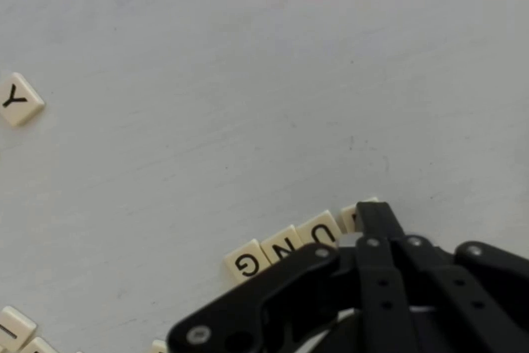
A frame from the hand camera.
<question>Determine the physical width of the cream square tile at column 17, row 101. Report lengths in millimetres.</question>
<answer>Close to 20 millimetres.</answer>
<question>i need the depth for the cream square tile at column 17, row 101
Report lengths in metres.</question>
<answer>The camera is 0.172 metres from the cream square tile at column 17, row 101.</answer>
